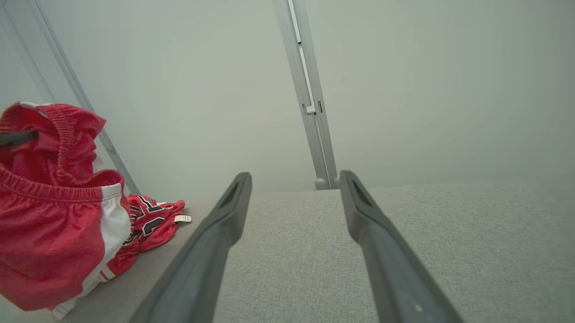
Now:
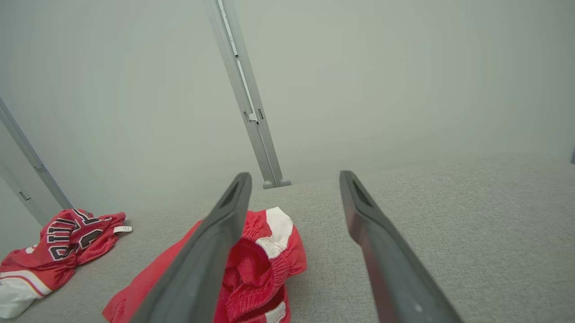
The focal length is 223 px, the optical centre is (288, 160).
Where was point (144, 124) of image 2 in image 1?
[203, 113]
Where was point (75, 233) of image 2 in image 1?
[139, 220]
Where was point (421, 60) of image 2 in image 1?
[527, 47]
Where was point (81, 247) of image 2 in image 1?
[144, 234]
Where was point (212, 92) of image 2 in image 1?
[270, 82]
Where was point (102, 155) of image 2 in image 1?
[164, 141]
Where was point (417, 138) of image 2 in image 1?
[510, 142]
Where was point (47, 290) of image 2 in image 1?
[112, 274]
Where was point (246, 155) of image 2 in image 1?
[301, 148]
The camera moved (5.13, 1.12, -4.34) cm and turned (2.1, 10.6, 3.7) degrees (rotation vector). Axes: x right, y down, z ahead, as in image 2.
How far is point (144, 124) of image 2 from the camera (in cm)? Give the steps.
Same point in image 1: (203, 113)
Lens distortion: small
Without the rotation = (203, 113) rotated by (-2.1, -10.6, -3.7) degrees = (149, 125)
Parallax in x = 149 − 144 = 5 px, too small to triangulate
Depth by eye ≈ 79.7 cm
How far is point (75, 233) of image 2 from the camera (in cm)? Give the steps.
Same point in image 1: (139, 220)
Lens distortion: too large to triangulate
Depth by eye ≈ 39.4 cm
